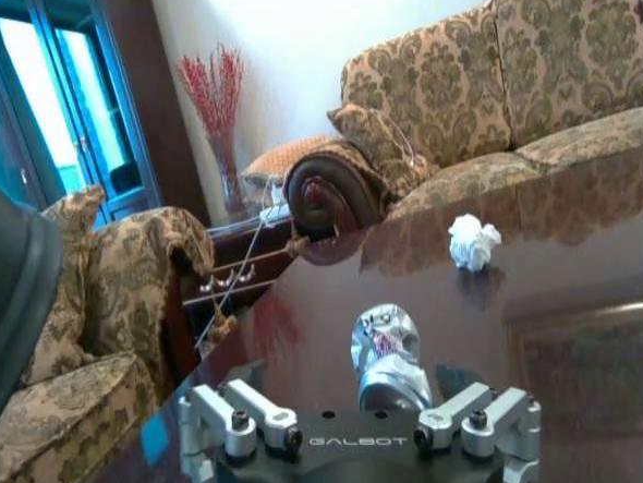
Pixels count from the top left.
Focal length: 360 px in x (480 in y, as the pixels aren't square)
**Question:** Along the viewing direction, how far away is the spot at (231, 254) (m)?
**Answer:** Looks like 1.543 m.

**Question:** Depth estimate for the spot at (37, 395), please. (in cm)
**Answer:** It's 74.2 cm away.

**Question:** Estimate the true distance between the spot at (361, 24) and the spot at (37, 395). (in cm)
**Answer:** Roughly 185.9 cm in a straight line.

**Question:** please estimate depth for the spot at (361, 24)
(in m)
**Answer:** I'd say 1.966 m.

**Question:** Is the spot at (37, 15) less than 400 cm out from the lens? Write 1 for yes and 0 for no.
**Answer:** 1

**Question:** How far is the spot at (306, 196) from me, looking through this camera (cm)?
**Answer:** Depth: 127.8 cm.

